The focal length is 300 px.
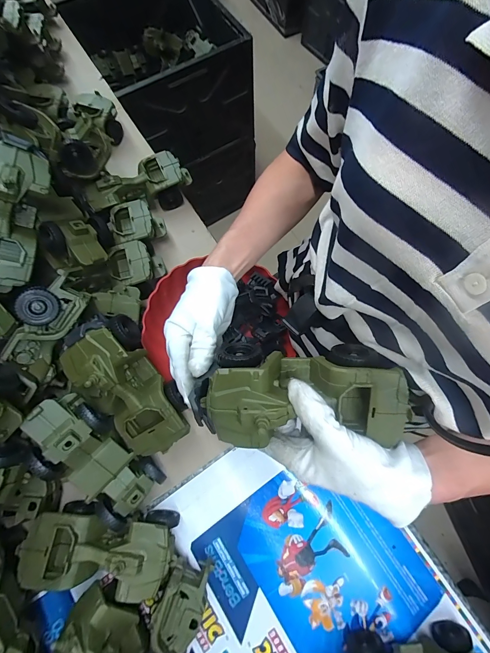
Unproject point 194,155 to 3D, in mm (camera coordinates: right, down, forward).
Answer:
(-168, -584, 1015)

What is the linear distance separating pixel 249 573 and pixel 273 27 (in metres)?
2.473

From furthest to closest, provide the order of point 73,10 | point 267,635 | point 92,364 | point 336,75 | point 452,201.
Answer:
point 73,10
point 267,635
point 92,364
point 336,75
point 452,201

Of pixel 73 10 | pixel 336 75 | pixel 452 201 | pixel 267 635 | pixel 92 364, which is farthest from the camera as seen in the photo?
pixel 73 10

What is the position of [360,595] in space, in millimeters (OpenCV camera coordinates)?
(161, 368, 429)

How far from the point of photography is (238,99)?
0.918m

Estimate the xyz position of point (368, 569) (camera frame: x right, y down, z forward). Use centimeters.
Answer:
(17.6, 34.1, 43.7)

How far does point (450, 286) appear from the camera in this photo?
0.183 meters

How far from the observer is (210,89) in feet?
2.768

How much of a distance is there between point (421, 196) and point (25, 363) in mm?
469

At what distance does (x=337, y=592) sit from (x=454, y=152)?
53.8 cm

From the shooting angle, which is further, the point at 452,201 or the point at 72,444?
the point at 72,444

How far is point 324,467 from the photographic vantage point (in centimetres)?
26.0

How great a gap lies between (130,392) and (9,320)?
19.7cm

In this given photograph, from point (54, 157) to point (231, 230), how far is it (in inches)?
13.79

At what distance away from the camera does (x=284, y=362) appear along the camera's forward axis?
30.4cm

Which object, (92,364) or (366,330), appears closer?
(366,330)

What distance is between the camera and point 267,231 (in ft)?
1.203

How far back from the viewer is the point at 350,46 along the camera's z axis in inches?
8.45

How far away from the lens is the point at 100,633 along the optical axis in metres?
0.378

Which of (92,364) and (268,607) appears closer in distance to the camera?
(92,364)

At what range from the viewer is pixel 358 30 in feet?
0.671

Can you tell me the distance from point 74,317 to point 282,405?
0.994ft
